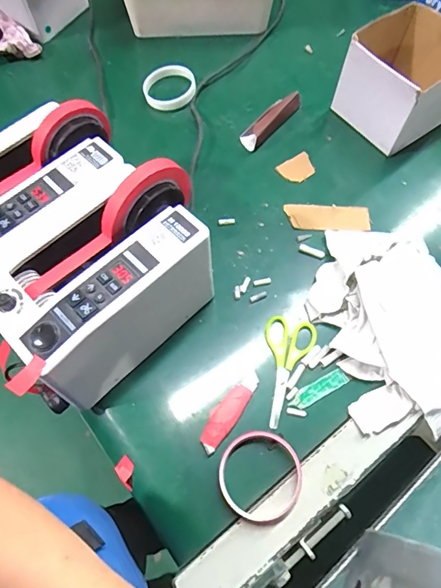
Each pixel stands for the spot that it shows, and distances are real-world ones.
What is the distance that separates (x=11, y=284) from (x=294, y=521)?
14.24 inches

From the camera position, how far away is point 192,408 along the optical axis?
496 mm

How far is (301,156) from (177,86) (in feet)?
0.765

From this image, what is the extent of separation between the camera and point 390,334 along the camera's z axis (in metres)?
0.487

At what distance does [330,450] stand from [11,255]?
0.383 metres

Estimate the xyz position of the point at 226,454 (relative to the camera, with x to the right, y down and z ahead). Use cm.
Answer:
(0.6, 17.0, 46.7)

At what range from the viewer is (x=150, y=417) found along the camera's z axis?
0.494 m

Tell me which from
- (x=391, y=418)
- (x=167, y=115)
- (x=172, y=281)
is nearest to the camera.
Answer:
(x=172, y=281)

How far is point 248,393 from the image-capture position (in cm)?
50.1

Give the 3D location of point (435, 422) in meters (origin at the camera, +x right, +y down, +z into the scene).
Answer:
(0.237, 0.142, 0.487)

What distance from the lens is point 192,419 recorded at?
490 millimetres

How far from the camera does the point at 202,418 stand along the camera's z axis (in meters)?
0.489

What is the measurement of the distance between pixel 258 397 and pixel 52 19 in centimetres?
73.5

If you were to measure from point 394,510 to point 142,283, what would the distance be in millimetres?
353

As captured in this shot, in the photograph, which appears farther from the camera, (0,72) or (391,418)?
(0,72)

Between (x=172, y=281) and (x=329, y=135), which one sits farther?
(x=329, y=135)

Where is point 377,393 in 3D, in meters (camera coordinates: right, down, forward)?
(0.175, 0.111, 0.491)

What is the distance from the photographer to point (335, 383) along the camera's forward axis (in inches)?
19.88

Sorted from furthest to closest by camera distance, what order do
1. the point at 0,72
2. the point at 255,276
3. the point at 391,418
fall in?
1. the point at 0,72
2. the point at 255,276
3. the point at 391,418

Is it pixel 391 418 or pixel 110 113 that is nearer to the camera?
pixel 391 418

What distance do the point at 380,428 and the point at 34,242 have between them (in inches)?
16.05

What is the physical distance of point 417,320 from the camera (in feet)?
1.580

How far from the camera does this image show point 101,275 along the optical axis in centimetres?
40.5
